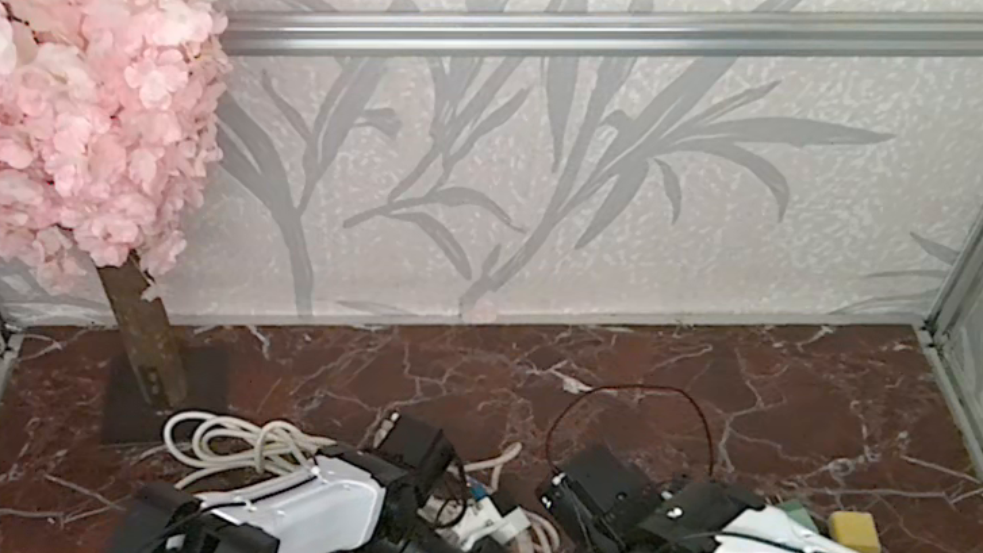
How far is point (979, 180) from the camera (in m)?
1.121
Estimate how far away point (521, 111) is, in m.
1.057
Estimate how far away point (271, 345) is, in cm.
121.3
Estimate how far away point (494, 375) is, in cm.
118.6
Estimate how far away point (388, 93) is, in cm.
104.0
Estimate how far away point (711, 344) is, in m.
1.214
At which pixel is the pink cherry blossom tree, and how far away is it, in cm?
(10, 53), 59.2 cm
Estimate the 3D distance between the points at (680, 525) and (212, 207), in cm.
72.3
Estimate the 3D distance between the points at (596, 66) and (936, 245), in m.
0.491
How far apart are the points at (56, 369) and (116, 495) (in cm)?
21.4
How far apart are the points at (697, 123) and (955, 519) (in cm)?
50.2
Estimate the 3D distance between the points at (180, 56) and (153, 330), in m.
0.404
